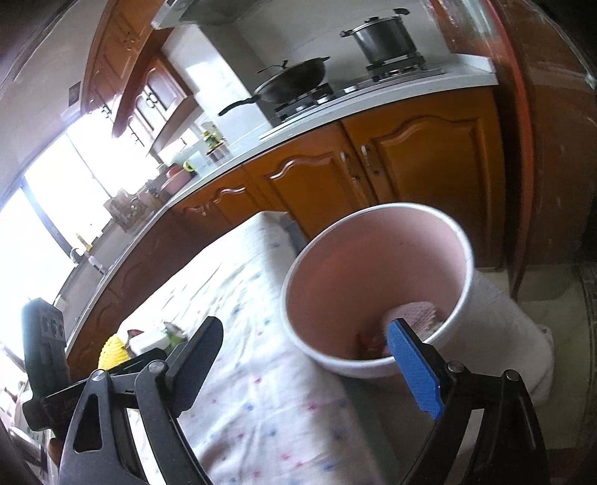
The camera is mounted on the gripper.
the spot at pixel (408, 97) camera depth: 42.0 centimetres
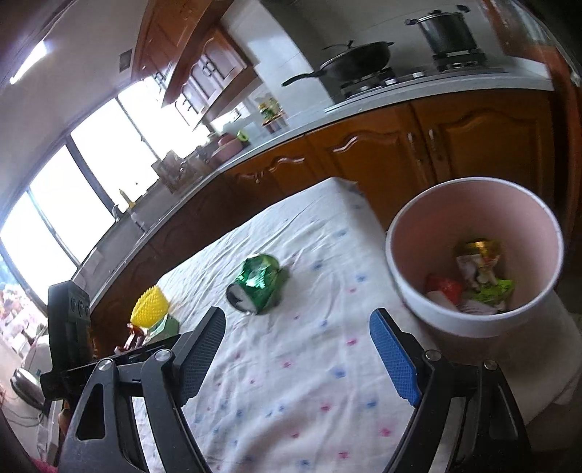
the spot at pixel (452, 162) camera depth: 53.2 centimetres
